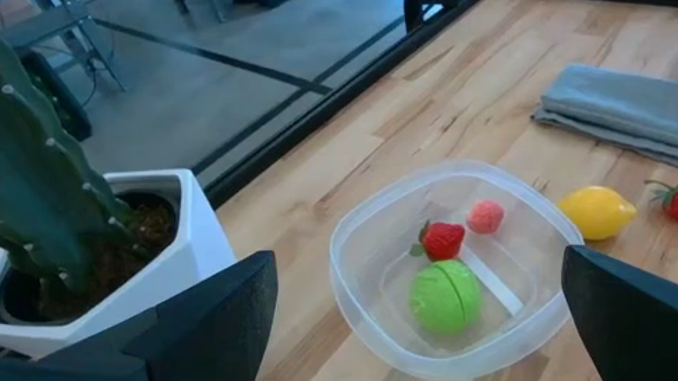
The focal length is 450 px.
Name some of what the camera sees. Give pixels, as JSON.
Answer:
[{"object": "tupperware", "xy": [380, 310]}]

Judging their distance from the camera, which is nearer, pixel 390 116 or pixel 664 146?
pixel 664 146

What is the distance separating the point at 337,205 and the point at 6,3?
2901 millimetres

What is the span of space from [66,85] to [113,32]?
58.31 inches

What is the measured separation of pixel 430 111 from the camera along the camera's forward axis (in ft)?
1.785

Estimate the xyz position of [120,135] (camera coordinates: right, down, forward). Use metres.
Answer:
(-1.254, -0.318, 2.699)

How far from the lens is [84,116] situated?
280.9cm

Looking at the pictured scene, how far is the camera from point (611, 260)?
0.295 ft

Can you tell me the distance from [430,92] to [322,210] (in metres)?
0.228

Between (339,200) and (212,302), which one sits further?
(339,200)

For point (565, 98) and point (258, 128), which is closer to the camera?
point (565, 98)

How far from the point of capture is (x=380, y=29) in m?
2.941

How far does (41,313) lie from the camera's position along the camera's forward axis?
28.3 centimetres

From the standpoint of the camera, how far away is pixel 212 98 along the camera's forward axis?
9.088 feet

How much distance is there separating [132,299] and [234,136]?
2.207 metres

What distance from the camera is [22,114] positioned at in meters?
0.216

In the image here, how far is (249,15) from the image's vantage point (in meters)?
3.664

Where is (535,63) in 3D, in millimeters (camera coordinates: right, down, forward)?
(256, -166, 567)
